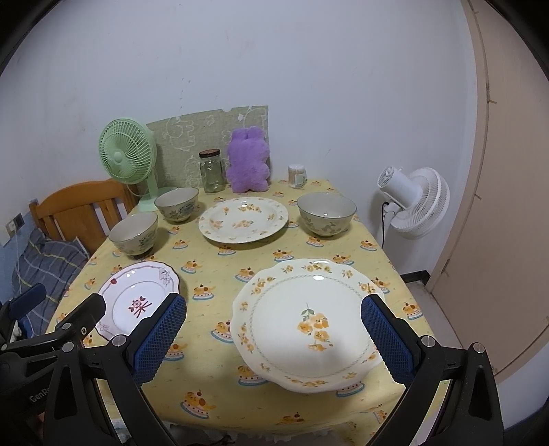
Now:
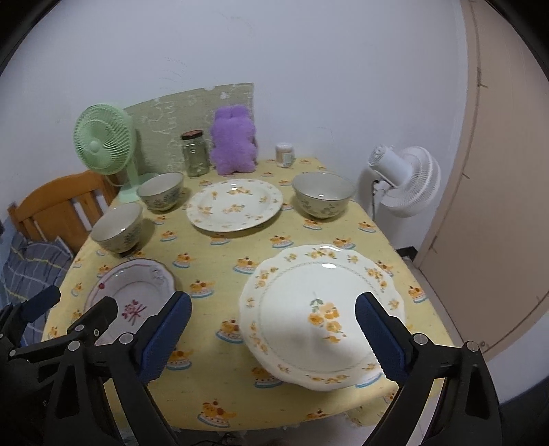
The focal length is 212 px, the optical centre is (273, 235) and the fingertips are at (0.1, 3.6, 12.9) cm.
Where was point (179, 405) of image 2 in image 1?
[165, 392]
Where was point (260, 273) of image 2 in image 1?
[257, 281]
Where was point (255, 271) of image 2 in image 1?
[252, 279]
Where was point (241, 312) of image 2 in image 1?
[234, 314]
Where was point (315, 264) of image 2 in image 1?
[310, 277]
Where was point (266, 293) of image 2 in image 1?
[260, 300]
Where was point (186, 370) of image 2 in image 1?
[178, 362]
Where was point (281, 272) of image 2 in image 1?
[277, 282]
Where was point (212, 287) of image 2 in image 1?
[213, 291]
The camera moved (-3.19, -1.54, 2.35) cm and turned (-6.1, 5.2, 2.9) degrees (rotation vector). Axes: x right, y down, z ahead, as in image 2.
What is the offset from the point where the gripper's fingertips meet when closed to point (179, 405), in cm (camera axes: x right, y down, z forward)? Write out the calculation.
Match in image 1: (165, 392)
Lens distortion: too large to triangulate
Estimated depth ≈ 16.6 cm
Right of the camera ≈ -10.7 cm
Down from the camera ≈ 19.5 cm
Offset = (right, down, depth) - fingertips = (-10.7, 19.5, 16.6) - (0.1, 3.6, 12.9) = (-10.8, 15.9, 3.7) cm
Would the fingertips close on that exact spot? no
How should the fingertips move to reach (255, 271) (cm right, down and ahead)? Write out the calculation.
Match in image 1: (252, 279)
Lens distortion: small
Without the rotation = (252, 279) rotated by (6.1, -5.2, -2.9) degrees = (235, 258)
Disparity in x = 235 - 255 = -20 px
Pixels from centre = 235 - 273 = -38 px
Depth = (focal length × move right - pixels from centre × move ahead) / disparity = (212 × (-3.19) - (-38) × 2.35) / (-20) = (-676.28 - (-89.3)) / (-20) = -586.98 / (-20) = 29.3 cm
Right of the camera = (x - centre x) × depth / focal length = (255 - 273) × 29.3 / 212 = -2.5 cm
Down from the camera = (y - centre y) × depth / focal length = (271 - 235) × 29.3 / 212 = 5.0 cm
Offset = (right, down, depth) - fingertips = (-2.5, 5.0, 29.3) - (0.1, 3.6, 12.9) = (-2.6, 1.4, 16.4) cm
Would the fingertips close on that exact spot? no
